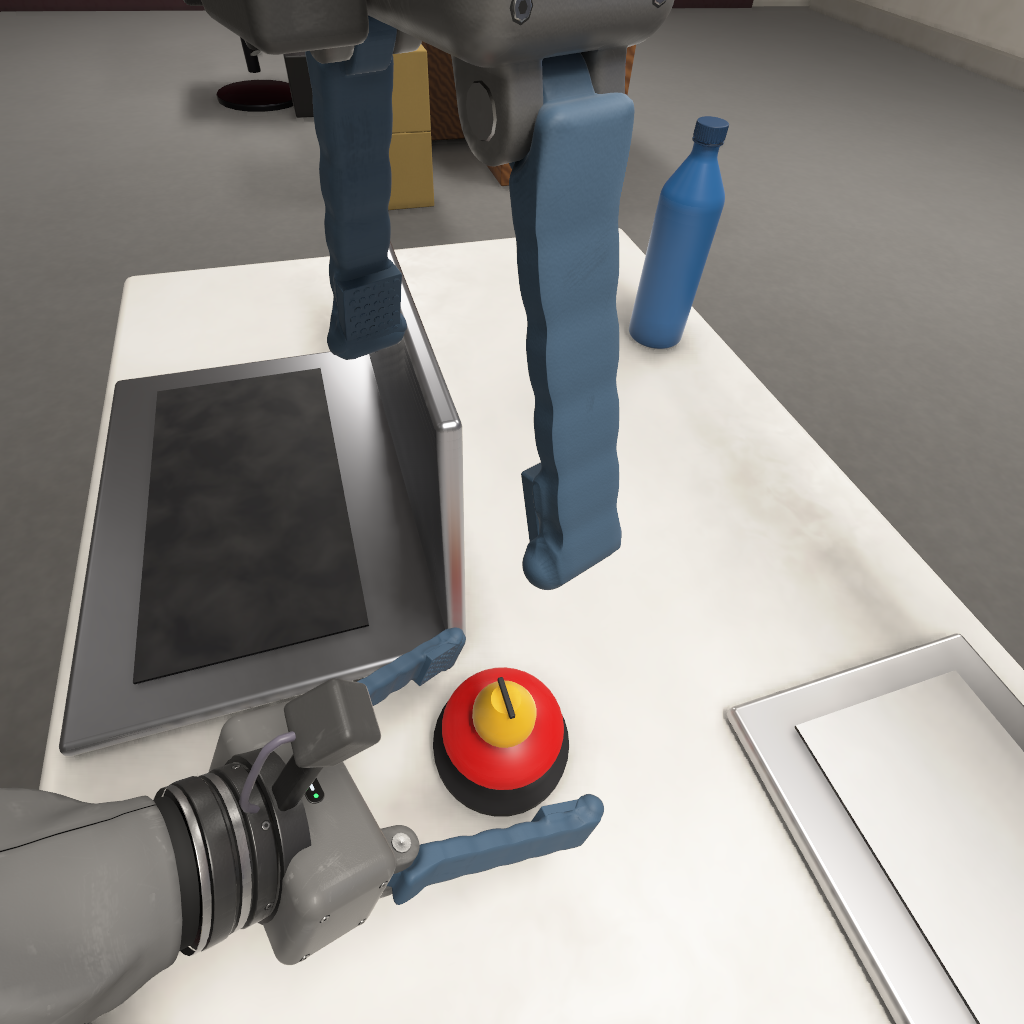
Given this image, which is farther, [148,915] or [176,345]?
[176,345]

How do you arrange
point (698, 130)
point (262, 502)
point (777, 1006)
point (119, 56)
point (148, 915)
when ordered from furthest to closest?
1. point (119, 56)
2. point (698, 130)
3. point (262, 502)
4. point (777, 1006)
5. point (148, 915)

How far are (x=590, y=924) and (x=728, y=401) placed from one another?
1.908 feet

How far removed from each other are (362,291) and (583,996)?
1.369 feet

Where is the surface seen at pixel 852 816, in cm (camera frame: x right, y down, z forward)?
(24.1, 21.5, 41.4)

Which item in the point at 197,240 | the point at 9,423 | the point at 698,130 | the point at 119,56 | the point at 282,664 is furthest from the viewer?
the point at 119,56

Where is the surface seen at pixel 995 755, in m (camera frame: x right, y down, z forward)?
(0.369, 0.186, 0.447)

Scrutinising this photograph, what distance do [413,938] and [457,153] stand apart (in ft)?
11.316

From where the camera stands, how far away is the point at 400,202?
2591mm

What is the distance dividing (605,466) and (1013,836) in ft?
1.564

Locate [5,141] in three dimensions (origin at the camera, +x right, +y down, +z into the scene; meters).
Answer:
(-2.476, -1.811, 2.859)

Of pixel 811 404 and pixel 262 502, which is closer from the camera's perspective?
pixel 262 502

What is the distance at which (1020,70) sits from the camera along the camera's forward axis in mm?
4396

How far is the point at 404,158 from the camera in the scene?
2464 mm

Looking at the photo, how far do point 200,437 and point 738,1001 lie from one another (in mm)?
658

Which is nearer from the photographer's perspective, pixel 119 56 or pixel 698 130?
pixel 698 130

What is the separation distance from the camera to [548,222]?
0.115 meters

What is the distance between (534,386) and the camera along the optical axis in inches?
5.55

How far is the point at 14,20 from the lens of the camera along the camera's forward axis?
4.201 metres

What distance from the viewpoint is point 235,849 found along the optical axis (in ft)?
0.737

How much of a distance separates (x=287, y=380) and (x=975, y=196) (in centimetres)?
388.5

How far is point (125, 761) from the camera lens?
1.412 ft

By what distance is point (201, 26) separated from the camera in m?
4.359
